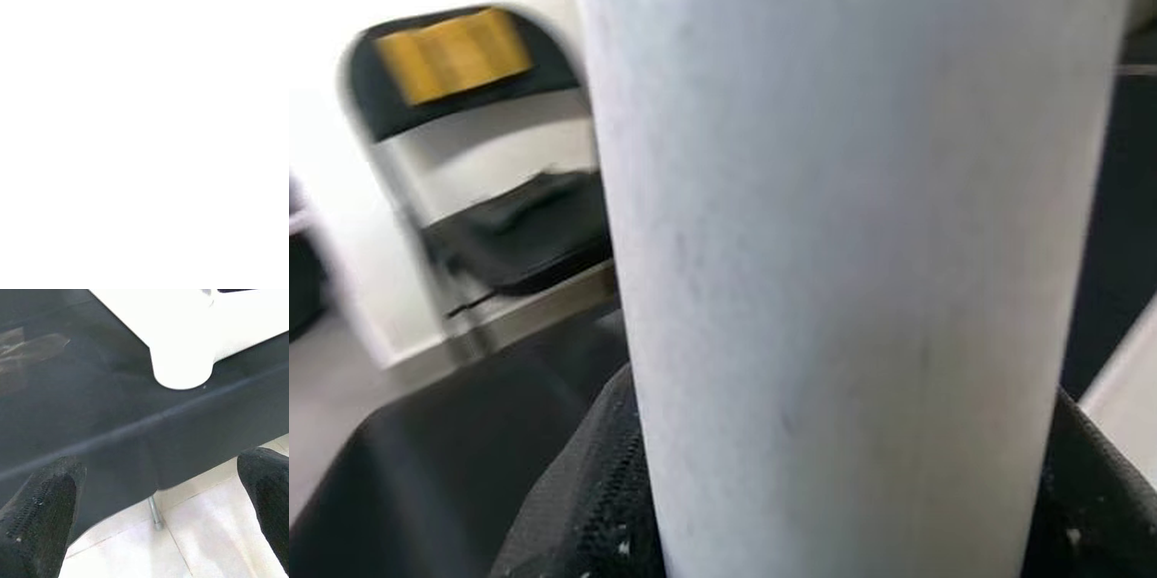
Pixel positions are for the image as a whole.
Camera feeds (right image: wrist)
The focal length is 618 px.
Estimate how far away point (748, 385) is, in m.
0.054
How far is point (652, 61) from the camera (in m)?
0.051
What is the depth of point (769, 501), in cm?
5.5
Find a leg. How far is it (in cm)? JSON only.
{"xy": [853, 256], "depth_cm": 5.3}
